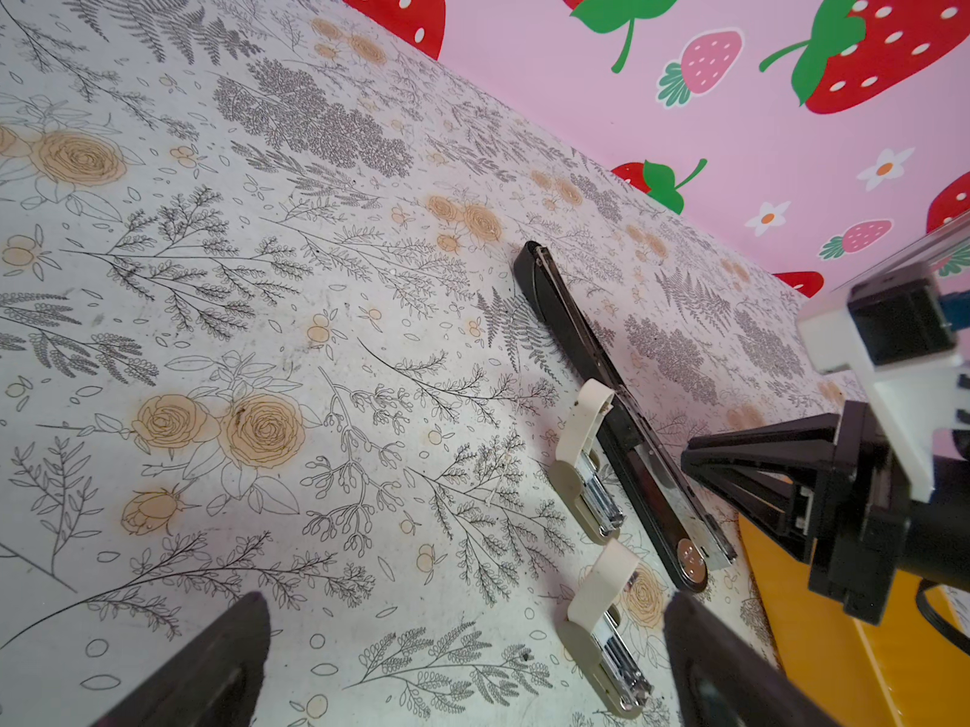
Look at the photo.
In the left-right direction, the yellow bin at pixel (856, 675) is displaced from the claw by 25.2 centimeters to the right.
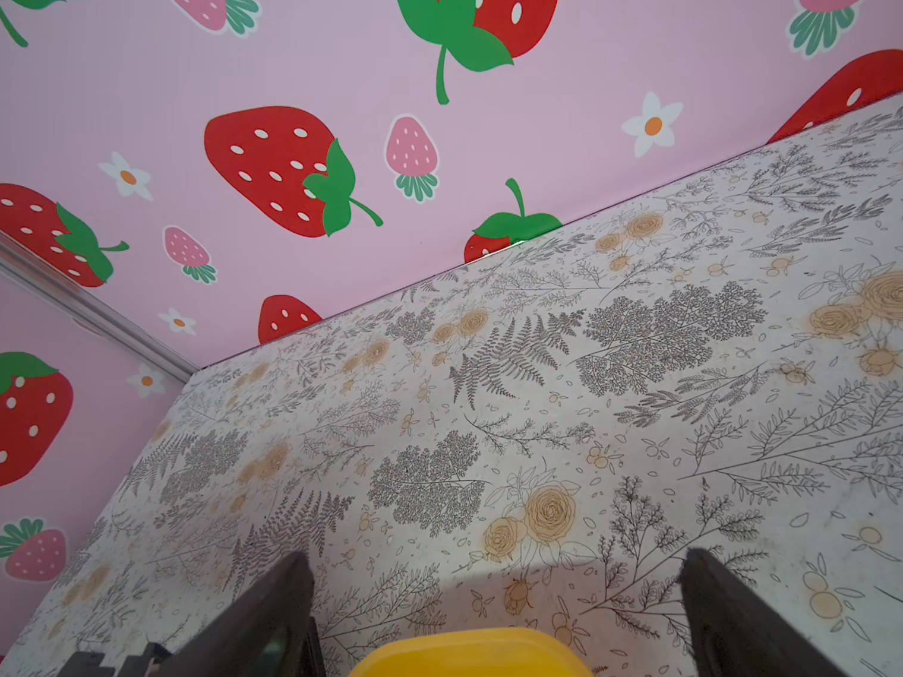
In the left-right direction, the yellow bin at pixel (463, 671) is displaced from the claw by 1.9 centimeters to the left.
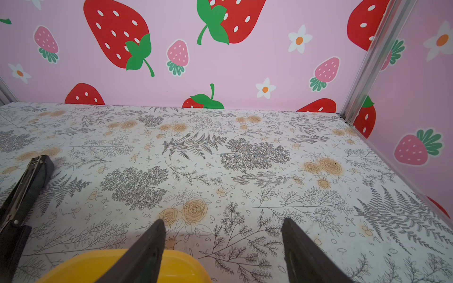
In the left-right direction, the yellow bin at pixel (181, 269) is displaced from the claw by 3.8 centimeters to the left.
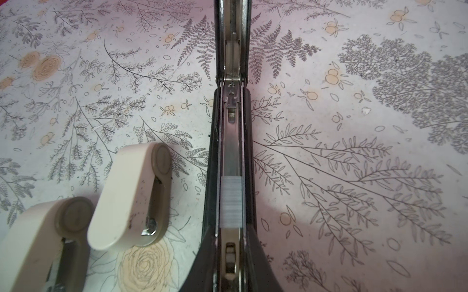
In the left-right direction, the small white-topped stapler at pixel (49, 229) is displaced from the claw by 11.2 centimeters to the left.
